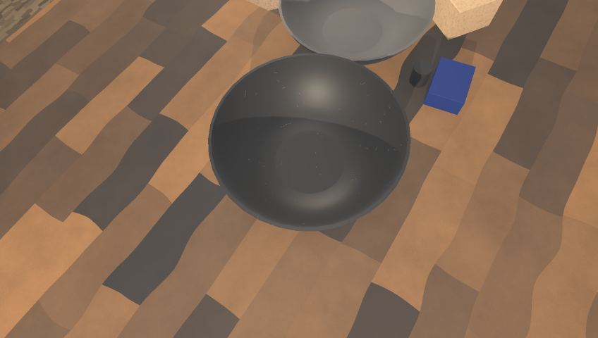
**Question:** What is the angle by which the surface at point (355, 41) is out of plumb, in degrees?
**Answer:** 90 deg

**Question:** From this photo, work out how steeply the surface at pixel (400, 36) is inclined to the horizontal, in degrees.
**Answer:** 41 deg

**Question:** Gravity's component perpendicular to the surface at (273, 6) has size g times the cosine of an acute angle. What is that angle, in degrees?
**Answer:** 90 deg

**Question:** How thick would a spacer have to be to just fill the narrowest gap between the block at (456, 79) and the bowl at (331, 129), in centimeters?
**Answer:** 6.8 cm

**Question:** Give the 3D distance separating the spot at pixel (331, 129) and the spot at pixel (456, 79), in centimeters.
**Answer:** 15.2 cm

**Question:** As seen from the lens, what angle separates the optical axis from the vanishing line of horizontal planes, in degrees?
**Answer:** 66 deg

